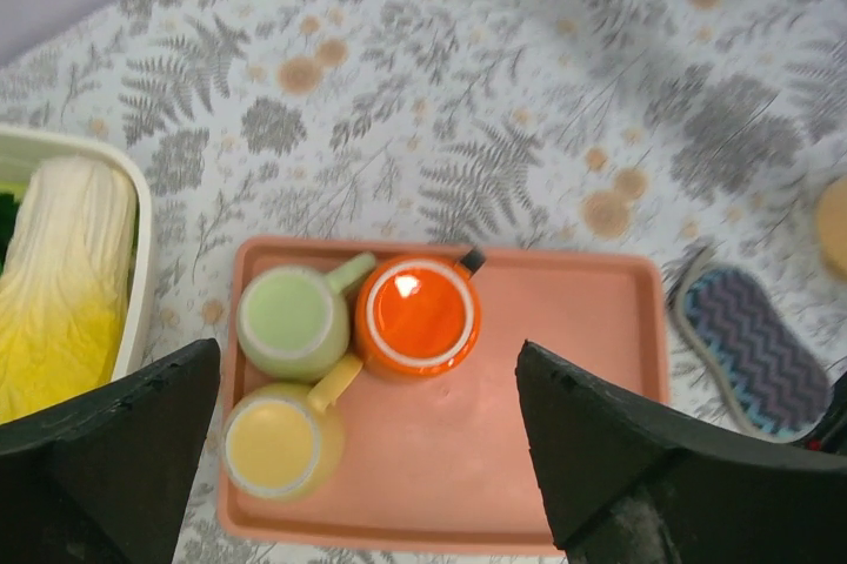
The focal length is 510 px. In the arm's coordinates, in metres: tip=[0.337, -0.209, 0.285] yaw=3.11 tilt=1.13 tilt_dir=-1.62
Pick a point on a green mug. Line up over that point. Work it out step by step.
Green mug: pixel (294, 329)
Spot straight below the gripper: (358, 395)
Error right in the picture ≈ -0.039 m
Error up in the picture ≈ 0.034 m
Picture right, in the arm's axes = (cos(yaw), sin(yaw)) = (cos(3.11), sin(3.11)) = (-1.000, 0.032)
Picture up, in the arm's axes = (-sin(yaw), cos(yaw)) = (-0.032, -1.000)
Move = error right × picture right + error up × picture up = -0.039 × (-1.000, 0.032) + 0.034 × (-0.032, -1.000) = (0.038, -0.035) m
Target = tip + move = (0.337, -0.209) + (0.038, -0.035) = (0.375, -0.244) m
Distance to move = √(0.038² + (-0.035)²) = 0.052 m
Lined up to begin with (within 0.02 m)? 0.052 ≥ 0.02, so no
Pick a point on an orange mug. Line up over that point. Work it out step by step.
Orange mug: pixel (415, 316)
Spot straight below the gripper: (358, 395)
Error right in the picture ≈ 0.037 m
Error up in the picture ≈ 0.046 m
Picture right, in the arm's axes = (cos(yaw), sin(yaw)) = (cos(3.11), sin(3.11)) = (-1.000, 0.032)
Picture up, in the arm's axes = (-sin(yaw), cos(yaw)) = (-0.032, -1.000)
Move = error right × picture right + error up × picture up = 0.037 × (-1.000, 0.032) + 0.046 × (-0.032, -1.000) = (-0.038, -0.045) m
Target = tip + move = (0.337, -0.209) + (-0.038, -0.045) = (0.299, -0.254) m
Distance to move = √((-0.038)² + (-0.045)²) = 0.059 m
Lined up to begin with (within 0.02 m)? 0.059 ≥ 0.02, so no
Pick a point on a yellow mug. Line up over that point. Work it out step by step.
Yellow mug: pixel (284, 434)
Spot straight below the gripper: (358, 395)
Error right in the picture ≈ -0.043 m
Error up in the picture ≈ -0.027 m
Picture right, in the arm's axes = (cos(yaw), sin(yaw)) = (cos(3.11), sin(3.11)) = (-1.000, 0.032)
Picture up, in the arm's axes = (-sin(yaw), cos(yaw)) = (-0.032, -1.000)
Move = error right × picture right + error up × picture up = -0.043 × (-1.000, 0.032) + (-0.027) × (-0.032, -1.000) = (0.044, 0.026) m
Target = tip + move = (0.337, -0.209) + (0.044, 0.026) = (0.381, -0.183) m
Distance to move = √(0.044² + 0.026²) = 0.051 m
Lined up to begin with (within 0.02 m)? 0.051 ≥ 0.02, so no
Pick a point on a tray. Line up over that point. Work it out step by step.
Tray: pixel (433, 488)
Spot straight below the gripper: (358, 395)
Error right in the picture ≈ 0.058 m
Error up in the picture ≈ -0.069 m
Picture right, in the arm's axes = (cos(yaw), sin(yaw)) = (cos(3.11), sin(3.11)) = (-1.000, 0.032)
Picture up, in the arm's axes = (-sin(yaw), cos(yaw)) = (-0.032, -1.000)
Move = error right × picture right + error up × picture up = 0.058 × (-1.000, 0.032) + (-0.069) × (-0.032, -1.000) = (-0.056, 0.071) m
Target = tip + move = (0.337, -0.209) + (-0.056, 0.071) = (0.281, -0.138) m
Distance to move = √((-0.056)² + 0.071²) = 0.090 m
Lined up to begin with (within 0.02 m)? 0.090 ≥ 0.02, so no
